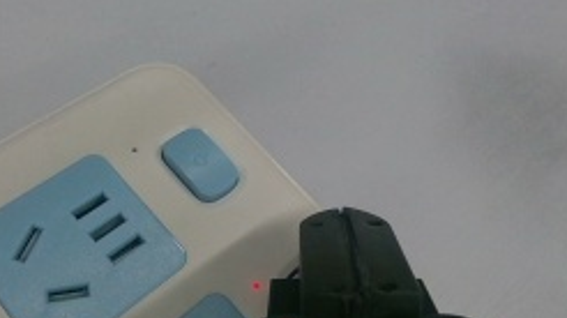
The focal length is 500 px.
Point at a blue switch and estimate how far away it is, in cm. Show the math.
Pixel: (194, 157)
Edges: (173, 138), (229, 193)
Span in pixels = √((229 - 173)² + (193 - 138)²) = 78 px
Actual span ≈ 1.9 cm
Distance = focal length × actual span / span in pixels = 500 × 1.9 / 78 = 12.2 cm
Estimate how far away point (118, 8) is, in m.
0.167
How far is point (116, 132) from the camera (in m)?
0.116
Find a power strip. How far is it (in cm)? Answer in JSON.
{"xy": [109, 231], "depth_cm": 10.6}
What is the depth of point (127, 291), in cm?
10.2
